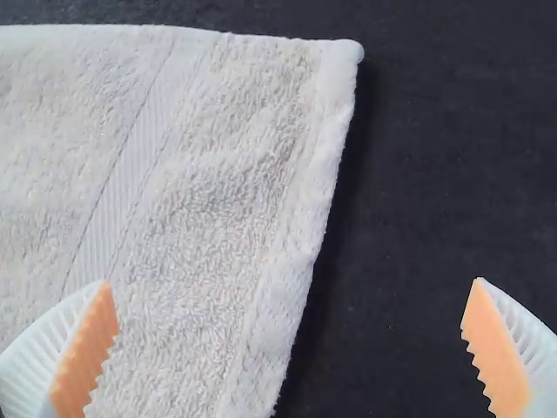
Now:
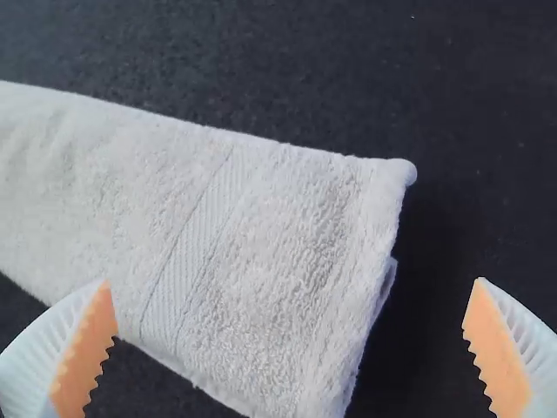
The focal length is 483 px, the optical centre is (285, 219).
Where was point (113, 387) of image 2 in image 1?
out of view
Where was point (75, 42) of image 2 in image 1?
out of view
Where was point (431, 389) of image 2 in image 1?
out of view
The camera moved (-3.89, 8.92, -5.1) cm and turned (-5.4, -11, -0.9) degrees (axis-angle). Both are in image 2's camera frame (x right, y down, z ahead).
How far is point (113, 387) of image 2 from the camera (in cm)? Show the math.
Same point in image 1: out of view, so can't triangulate
Depth ~ 20.5 cm
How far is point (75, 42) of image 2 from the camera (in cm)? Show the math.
Same point in image 1: out of view, so can't triangulate
Depth ~ 27.8 cm
